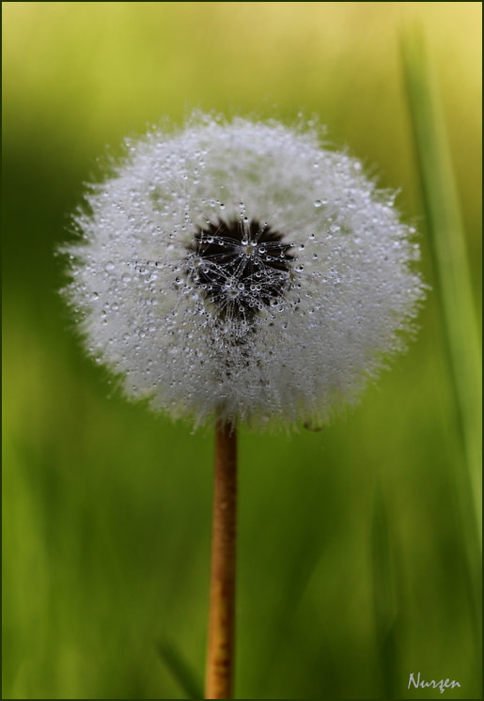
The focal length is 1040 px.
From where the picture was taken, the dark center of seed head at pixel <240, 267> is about 0.132 meters away.
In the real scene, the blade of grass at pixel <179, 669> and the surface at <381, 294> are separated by 0.055 meters, point to point.
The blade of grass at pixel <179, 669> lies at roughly 0.129 meters from the camera.
